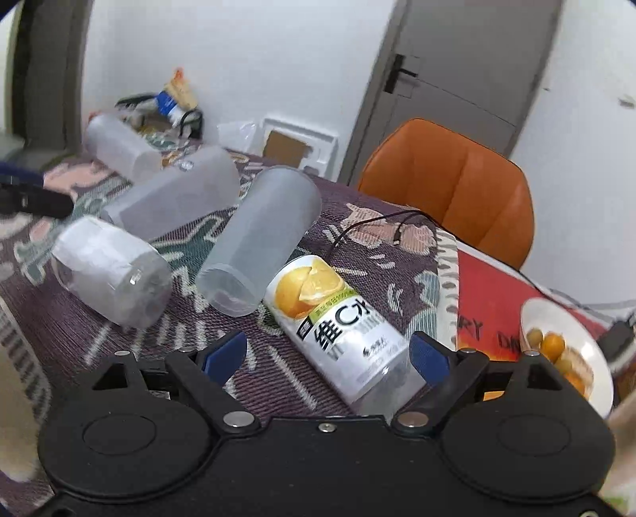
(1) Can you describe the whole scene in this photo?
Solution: A black gripper with blue pads reaches toward a table covered with a patterned cloth, where several clear or frosted containers lie on their sides beside one with a printed label. On the right there is a white dish holding small round items, and a brown-orange chair stands behind the table. White walls and a grey door with a black handle are in the background.
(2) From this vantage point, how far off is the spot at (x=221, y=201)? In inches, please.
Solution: 12.5 inches or so.
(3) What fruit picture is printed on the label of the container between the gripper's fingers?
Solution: Yellow-orange citrus fruit
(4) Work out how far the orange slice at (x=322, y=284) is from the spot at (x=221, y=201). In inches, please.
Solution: Roughly 7.1 inches in a straight line.
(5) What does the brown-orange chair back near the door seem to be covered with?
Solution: It seems to be covered with leather or imitation leather.
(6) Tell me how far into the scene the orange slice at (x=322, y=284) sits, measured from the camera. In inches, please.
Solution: It's about 8.2 inches away.
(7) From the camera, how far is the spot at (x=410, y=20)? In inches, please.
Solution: It's roughly 43.8 inches from the lens.
